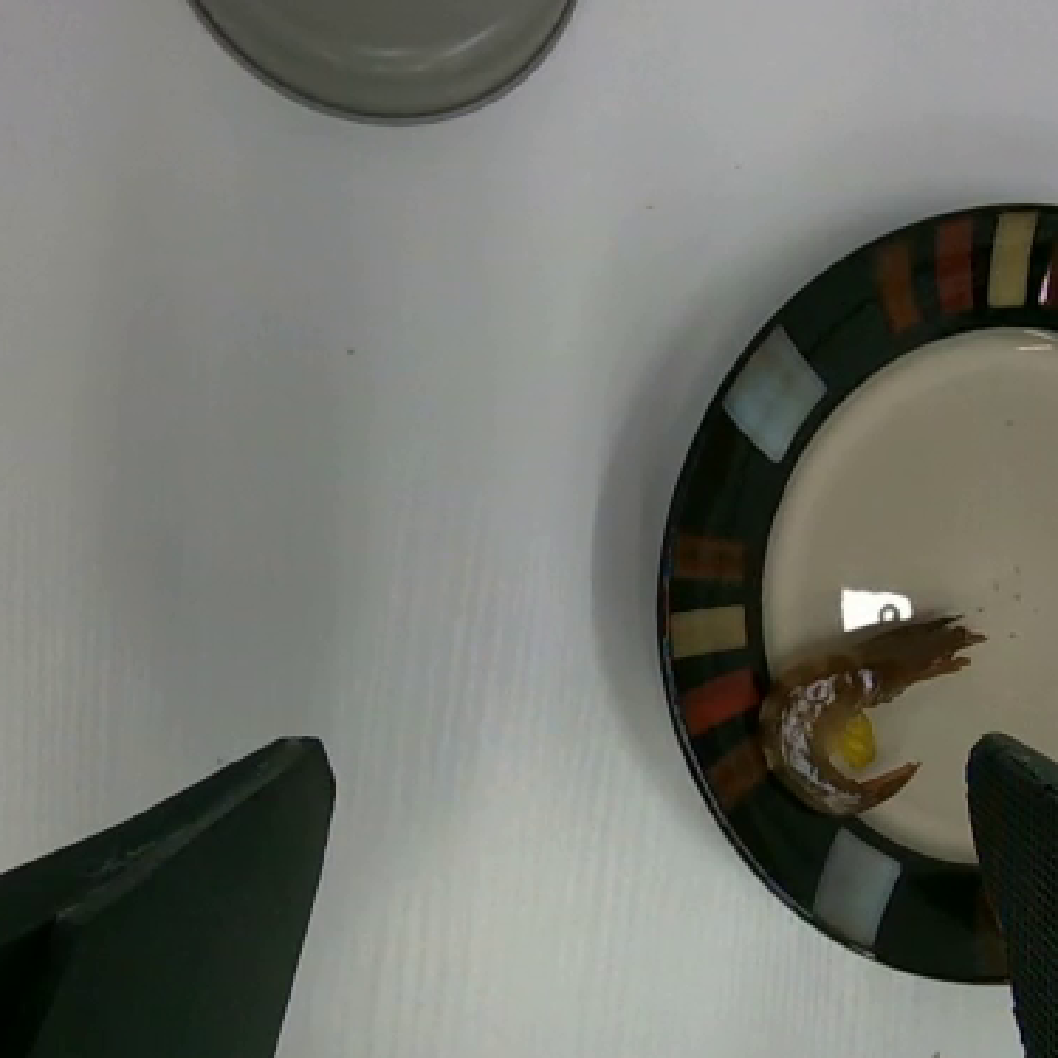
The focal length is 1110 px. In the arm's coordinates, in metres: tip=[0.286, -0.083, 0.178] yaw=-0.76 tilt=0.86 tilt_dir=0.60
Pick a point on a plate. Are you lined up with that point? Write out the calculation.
Plate: pixel (1017, 421)
Where the gripper would land if lowered vertically: (511, 672)
Error right in the picture ≈ 0.148 m
Error up in the picture ≈ 0.072 m
Picture right, in the arm's axes = (cos(yaw), sin(yaw)) = (cos(-0.76), sin(-0.76)) = (0.725, -0.689)
Picture up, in the arm's axes = (-sin(yaw), cos(yaw)) = (0.689, 0.725)
Move = error right * picture right + error up * picture up = 0.148 * (0.725, -0.689) + 0.072 * (0.689, 0.725) = (0.157, -0.050) m
New position = tip + move = (0.286, -0.083) + (0.157, -0.050) = (0.443, -0.133) m
Length of the move = sqrt(0.157^2 + (-0.050)^2) = 0.165 m
Lined up (within 0.02 m)? 0.165 >= 0.02, so no
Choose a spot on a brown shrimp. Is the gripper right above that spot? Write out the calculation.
Brown shrimp: pixel (822, 692)
Where the gripper would land if lowered vertically: (511, 672)
Error right in the picture ≈ 0.085 m
Error up in the picture ≈ -0.006 m
Picture right, in the arm's axes = (cos(yaw), sin(yaw)) = (cos(-0.76), sin(-0.76)) = (0.725, -0.689)
Picture up, in the arm's axes = (-sin(yaw), cos(yaw)) = (0.689, 0.725)
Move = error right * picture right + error up * picture up = 0.085 * (0.725, -0.689) + (-0.006) * (0.689, 0.725) = (0.057, -0.063) m
New position = tip + move = (0.286, -0.083) + (0.057, -0.063) = (0.343, -0.146) m
Length of the move = sqrt(0.057^2 + (-0.063)^2) = 0.085 m
Lined up (within 0.02 m)? 0.085 >= 0.02, so no
